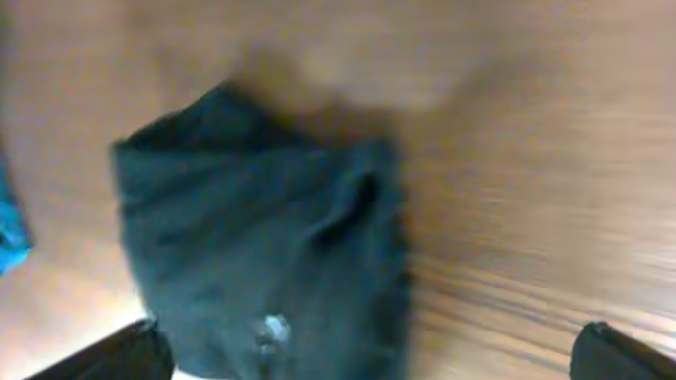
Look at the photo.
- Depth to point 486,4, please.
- about 6.3 inches
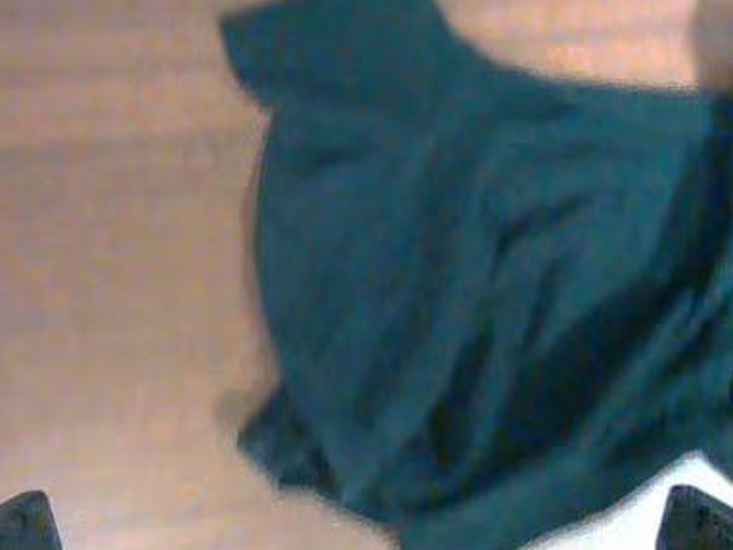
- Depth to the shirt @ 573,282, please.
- about 15.7 inches
